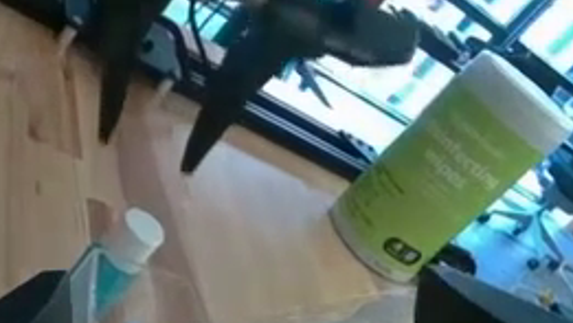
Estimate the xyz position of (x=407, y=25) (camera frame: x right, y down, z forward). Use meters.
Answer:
(0.051, -0.059, 0.322)

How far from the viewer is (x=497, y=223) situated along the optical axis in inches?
159.63

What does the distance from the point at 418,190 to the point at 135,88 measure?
269 millimetres

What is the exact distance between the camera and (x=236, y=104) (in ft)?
1.018

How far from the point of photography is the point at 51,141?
1.571 ft

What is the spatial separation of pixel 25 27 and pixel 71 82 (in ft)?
0.221

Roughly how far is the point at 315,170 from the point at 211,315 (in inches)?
13.43

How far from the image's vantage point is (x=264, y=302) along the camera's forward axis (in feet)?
1.688

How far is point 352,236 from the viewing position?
0.682 meters

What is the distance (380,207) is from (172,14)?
27.3 centimetres

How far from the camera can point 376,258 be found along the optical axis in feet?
2.224

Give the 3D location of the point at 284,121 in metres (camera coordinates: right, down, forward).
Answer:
(-0.005, -0.043, 0.783)

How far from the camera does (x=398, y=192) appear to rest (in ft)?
2.181

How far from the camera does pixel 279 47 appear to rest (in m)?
0.307

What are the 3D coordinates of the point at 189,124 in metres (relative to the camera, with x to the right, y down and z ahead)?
(-0.091, -0.035, 0.657)

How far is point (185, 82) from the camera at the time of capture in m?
0.678

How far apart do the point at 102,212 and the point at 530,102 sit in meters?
0.370

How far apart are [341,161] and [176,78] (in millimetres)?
235
